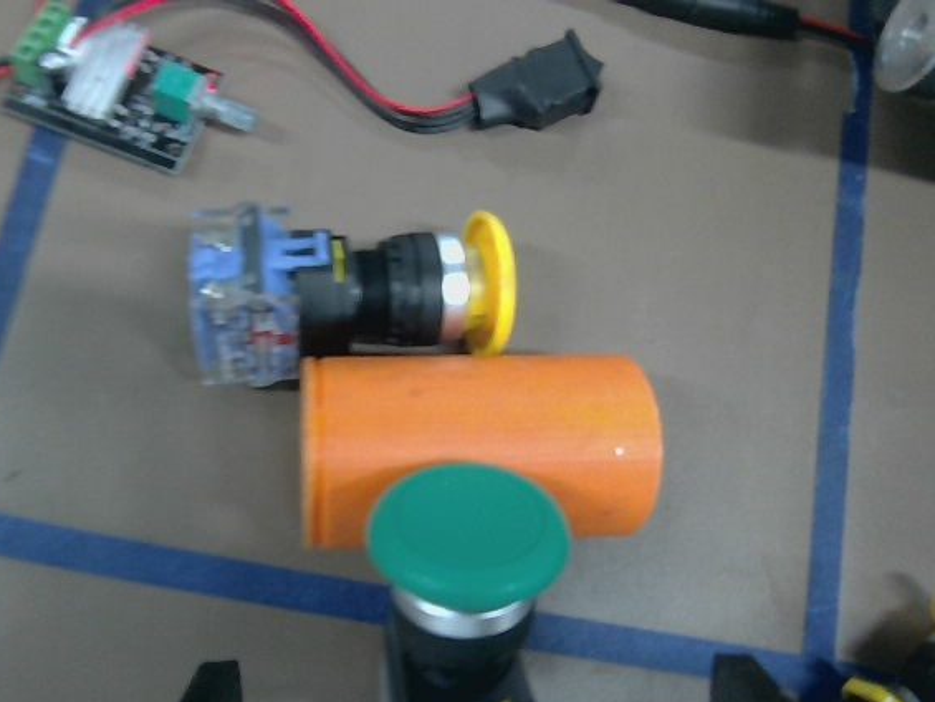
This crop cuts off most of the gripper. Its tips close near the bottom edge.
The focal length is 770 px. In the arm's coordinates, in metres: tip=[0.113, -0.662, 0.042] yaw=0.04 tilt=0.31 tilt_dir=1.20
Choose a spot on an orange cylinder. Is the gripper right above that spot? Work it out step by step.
Orange cylinder: pixel (565, 421)
Going straight down, the gripper lands at: (469, 675)
Offset right in the picture ≈ 0.025 m
Offset up in the picture ≈ 0.054 m
Picture right, in the arm's axes = (cos(yaw), sin(yaw)) = (cos(0.04), sin(0.04)) = (0.999, 0.040)
Picture up, in the arm's axes = (-sin(yaw), cos(yaw)) = (-0.040, 0.999)
Move = offset right · picture right + offset up · picture up = 0.025 · (0.999, 0.040) + 0.054 · (-0.040, 0.999) = (0.023, 0.055) m
New position = tip + move = (0.113, -0.662) + (0.023, 0.055) = (0.136, -0.607) m
Distance to move = √(0.023² + 0.055²) = 0.060 m
Lined up (within 0.02 m)? 0.060 ≥ 0.02, so no
